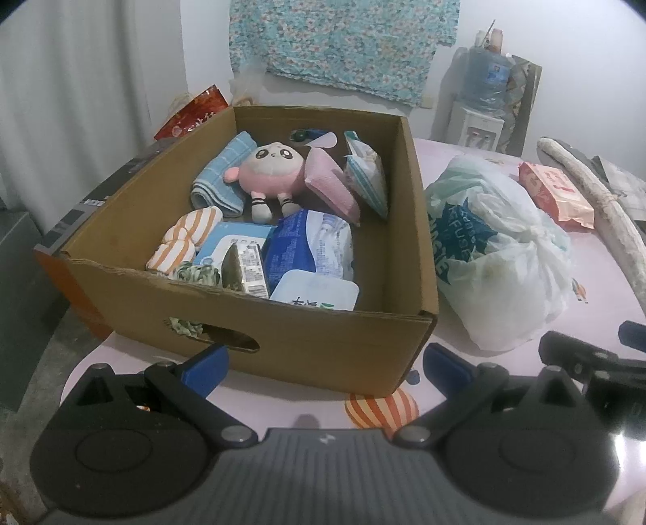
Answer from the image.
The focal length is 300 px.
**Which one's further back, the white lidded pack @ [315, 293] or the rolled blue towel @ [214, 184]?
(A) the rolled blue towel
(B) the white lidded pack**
A

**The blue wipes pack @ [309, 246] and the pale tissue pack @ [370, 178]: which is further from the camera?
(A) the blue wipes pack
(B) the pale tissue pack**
B

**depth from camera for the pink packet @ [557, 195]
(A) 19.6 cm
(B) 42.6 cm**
B

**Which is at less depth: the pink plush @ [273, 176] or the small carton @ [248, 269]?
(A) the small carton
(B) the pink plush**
A

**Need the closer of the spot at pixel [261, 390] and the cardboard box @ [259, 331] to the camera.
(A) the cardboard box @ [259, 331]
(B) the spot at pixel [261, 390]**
A

